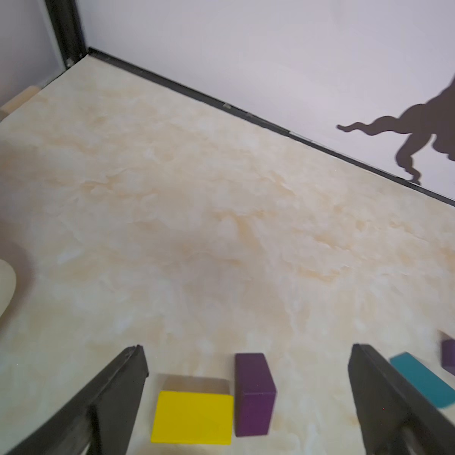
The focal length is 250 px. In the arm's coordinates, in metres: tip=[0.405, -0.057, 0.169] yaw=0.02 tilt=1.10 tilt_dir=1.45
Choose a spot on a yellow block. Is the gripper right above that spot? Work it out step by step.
Yellow block: at (193, 417)
Going straight down, the gripper lands at: (198, 389)
Gap right in the picture ≈ -0.003 m
Gap up in the picture ≈ -0.018 m
Picture right, in the arm's axes = (cos(yaw), sin(yaw)) = (cos(0.02), sin(0.02)) = (1.000, 0.020)
Picture up, in the arm's axes = (-sin(yaw), cos(yaw)) = (-0.020, 1.000)
Move = gap right × picture right + gap up × picture up = -0.003 × (1.000, 0.020) + (-0.018) × (-0.020, 1.000) = (-0.003, -0.018) m
Goal = tip + move = (0.405, -0.057) + (-0.003, -0.018) = (0.402, -0.075) m
Length of the move = √((-0.003)² + (-0.018)²) = 0.018 m
Lined up (within 0.02 m)? 0.018 < 0.02, so yes
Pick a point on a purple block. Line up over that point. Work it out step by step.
Purple block: at (253, 393)
Going straight down, the gripper lands at: (198, 389)
Gap right in the picture ≈ 0.041 m
Gap up in the picture ≈ -0.004 m
Picture right, in the arm's axes = (cos(yaw), sin(yaw)) = (cos(0.02), sin(0.02)) = (1.000, 0.020)
Picture up, in the arm's axes = (-sin(yaw), cos(yaw)) = (-0.020, 1.000)
Move = gap right × picture right + gap up × picture up = 0.041 × (1.000, 0.020) + (-0.004) × (-0.020, 1.000) = (0.041, -0.003) m
Goal = tip + move = (0.405, -0.057) + (0.041, -0.003) = (0.446, -0.060) m
Length of the move = √(0.041² + (-0.003)²) = 0.041 m
Already lined up (within 0.02 m)? 0.041 ≥ 0.02, so no
